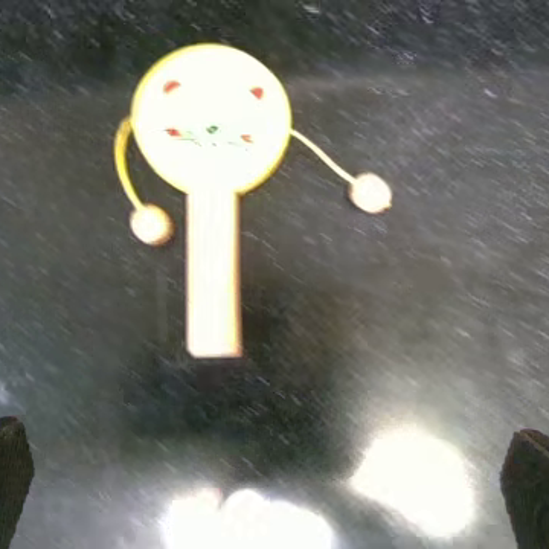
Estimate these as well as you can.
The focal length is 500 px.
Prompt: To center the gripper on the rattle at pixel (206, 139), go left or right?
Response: Left.

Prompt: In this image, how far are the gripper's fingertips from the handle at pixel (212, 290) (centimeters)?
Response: 6.9 centimeters.

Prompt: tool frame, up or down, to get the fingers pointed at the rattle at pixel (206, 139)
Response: Up.

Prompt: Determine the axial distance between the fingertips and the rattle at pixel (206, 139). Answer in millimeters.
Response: 91 millimeters.

